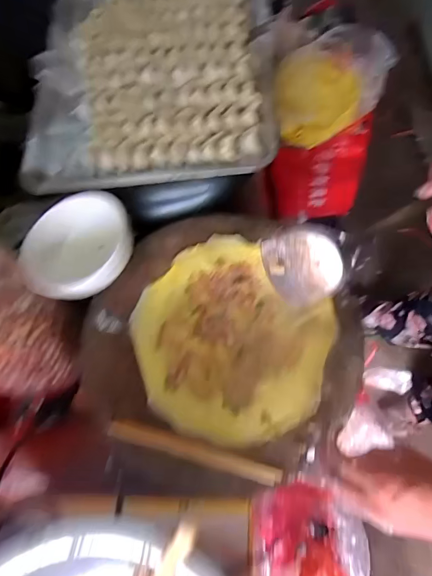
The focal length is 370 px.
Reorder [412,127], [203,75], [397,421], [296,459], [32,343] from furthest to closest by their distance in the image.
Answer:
[412,127], [397,421], [203,75], [32,343], [296,459]

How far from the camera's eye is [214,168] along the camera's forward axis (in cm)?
53.1

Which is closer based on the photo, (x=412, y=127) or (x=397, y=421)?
(x=397, y=421)

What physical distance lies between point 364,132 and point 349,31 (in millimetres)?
231

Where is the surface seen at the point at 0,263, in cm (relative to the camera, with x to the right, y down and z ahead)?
(-27.1, -3.4, 49.6)

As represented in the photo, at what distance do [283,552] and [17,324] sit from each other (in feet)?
1.604

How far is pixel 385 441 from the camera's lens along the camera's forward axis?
0.533 meters

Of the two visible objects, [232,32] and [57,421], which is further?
[232,32]

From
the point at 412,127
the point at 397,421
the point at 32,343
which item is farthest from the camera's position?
the point at 412,127

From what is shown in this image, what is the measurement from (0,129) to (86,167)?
1115 mm

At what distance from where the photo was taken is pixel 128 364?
1.672 feet

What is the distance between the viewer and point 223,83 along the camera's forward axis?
588 millimetres

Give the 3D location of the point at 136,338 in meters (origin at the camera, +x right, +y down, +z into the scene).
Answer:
(-0.105, 0.067, 0.522)

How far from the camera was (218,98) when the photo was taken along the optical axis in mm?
588

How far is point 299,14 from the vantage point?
36.60 inches

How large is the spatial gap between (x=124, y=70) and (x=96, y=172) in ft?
0.643

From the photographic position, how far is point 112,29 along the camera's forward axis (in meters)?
0.653

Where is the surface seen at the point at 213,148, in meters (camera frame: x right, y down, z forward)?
(-0.003, -0.214, 0.547)

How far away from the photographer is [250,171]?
0.527m

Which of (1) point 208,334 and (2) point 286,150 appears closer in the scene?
(1) point 208,334

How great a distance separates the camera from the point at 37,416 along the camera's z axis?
1.863ft

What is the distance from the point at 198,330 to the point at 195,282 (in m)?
0.071

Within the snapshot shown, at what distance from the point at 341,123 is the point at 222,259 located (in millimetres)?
517
